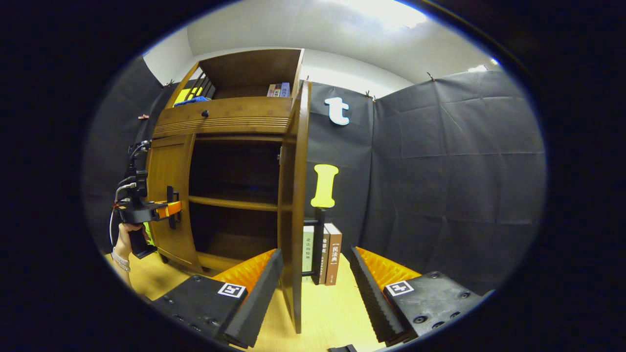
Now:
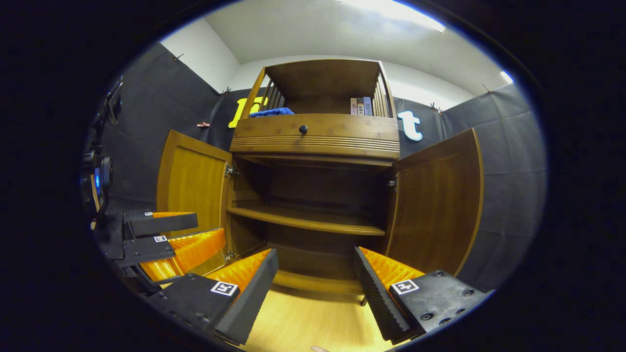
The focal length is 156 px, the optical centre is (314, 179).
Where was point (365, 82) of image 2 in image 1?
[286, 69]
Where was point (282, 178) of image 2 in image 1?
[203, 164]
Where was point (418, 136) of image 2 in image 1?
[345, 120]
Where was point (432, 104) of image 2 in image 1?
[367, 92]
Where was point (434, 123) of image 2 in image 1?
[366, 109]
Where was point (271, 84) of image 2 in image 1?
[202, 76]
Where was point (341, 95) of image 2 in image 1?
[265, 83]
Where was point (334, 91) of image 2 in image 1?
[258, 79]
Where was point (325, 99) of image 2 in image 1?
[250, 87]
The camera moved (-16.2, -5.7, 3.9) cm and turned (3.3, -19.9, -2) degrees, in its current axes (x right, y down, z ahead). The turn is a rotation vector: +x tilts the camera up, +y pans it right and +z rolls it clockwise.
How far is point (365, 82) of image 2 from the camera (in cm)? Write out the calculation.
Same point in image 1: (286, 69)
Lens distortion: too large to triangulate
Depth by eye ≈ 66.4 cm
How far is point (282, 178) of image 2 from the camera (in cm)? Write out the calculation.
Same point in image 1: (203, 164)
Lens distortion: too large to triangulate
Depth by eye ≈ 84.9 cm
